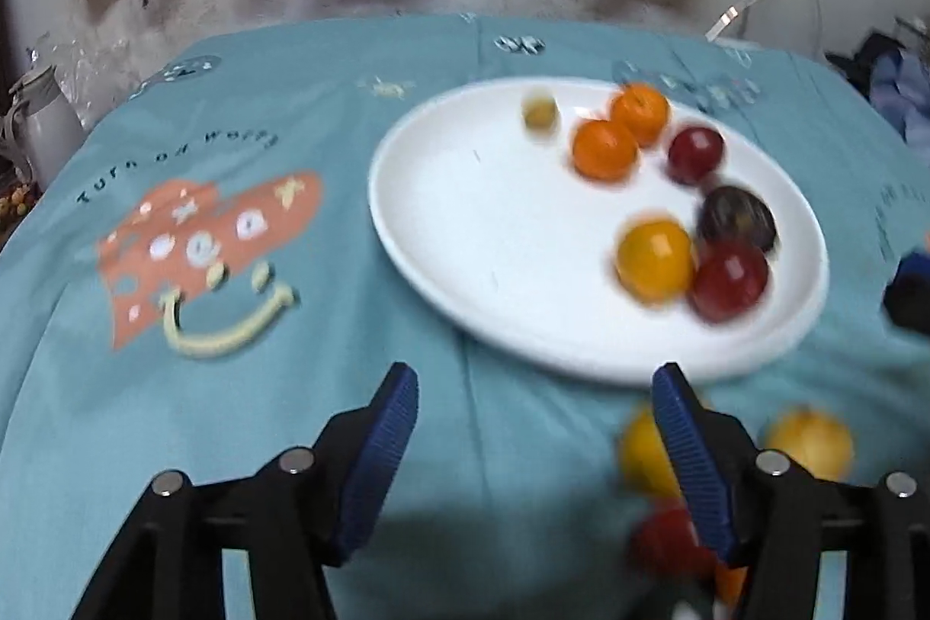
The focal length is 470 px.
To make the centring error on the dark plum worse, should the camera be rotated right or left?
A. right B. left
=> B.
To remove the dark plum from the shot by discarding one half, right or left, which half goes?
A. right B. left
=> A.
